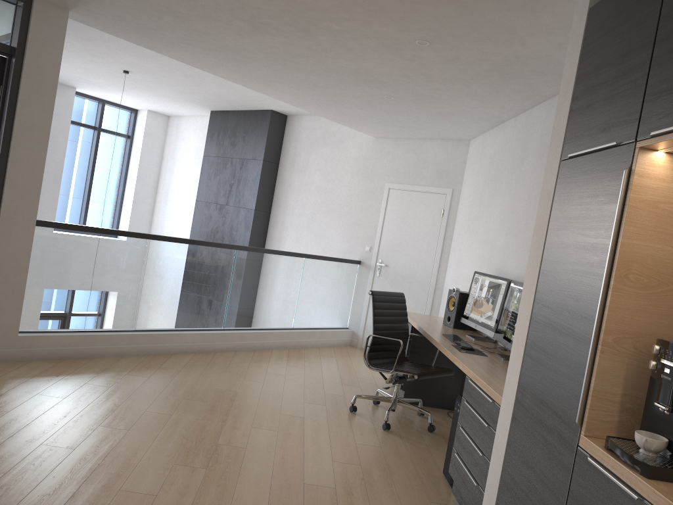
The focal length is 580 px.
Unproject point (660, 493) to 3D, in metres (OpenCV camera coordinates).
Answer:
(0.89, 0.66, 1.61)

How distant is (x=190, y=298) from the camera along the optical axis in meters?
5.71

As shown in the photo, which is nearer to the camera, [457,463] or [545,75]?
[457,463]

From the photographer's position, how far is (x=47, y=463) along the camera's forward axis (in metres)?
2.95

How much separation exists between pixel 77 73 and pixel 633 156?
321 inches

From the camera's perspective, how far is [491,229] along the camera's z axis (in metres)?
5.35

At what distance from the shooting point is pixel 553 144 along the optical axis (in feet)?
9.03

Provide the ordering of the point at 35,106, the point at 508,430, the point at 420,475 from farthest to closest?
the point at 35,106 > the point at 420,475 > the point at 508,430

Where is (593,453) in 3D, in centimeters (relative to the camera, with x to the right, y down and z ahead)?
(87, 68, 197)

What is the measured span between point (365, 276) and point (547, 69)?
4.06 metres

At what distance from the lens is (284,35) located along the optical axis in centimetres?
407

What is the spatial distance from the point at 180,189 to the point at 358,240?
4279 mm

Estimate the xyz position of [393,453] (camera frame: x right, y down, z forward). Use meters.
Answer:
(0.38, 1.36, 3.94)

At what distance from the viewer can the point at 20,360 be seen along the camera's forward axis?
4.50 metres

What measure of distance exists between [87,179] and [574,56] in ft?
31.0

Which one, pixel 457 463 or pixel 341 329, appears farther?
pixel 341 329

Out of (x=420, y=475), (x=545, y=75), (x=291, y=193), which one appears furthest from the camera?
(x=291, y=193)

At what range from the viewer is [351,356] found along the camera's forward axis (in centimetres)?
688

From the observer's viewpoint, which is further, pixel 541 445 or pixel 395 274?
pixel 395 274

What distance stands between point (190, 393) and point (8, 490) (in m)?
1.86

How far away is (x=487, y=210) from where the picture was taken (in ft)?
18.2

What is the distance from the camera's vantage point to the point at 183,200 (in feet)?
33.8

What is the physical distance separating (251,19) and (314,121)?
14.6ft
